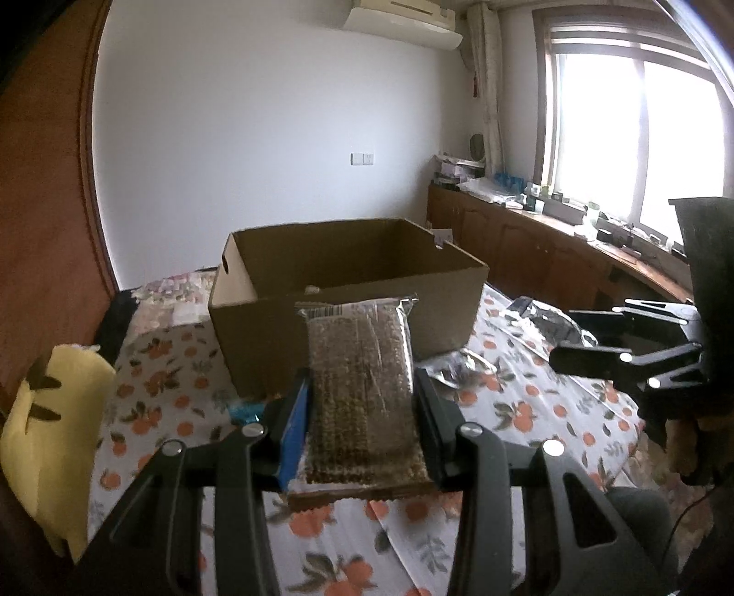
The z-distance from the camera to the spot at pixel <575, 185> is 55.6 inches.
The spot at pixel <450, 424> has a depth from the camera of 3.2 inches.
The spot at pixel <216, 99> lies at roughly 49.5 inches from the camera.
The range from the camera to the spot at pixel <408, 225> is 18.9 inches.
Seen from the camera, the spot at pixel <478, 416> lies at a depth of 10.9 inches.
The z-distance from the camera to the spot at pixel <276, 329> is 10.0 inches.
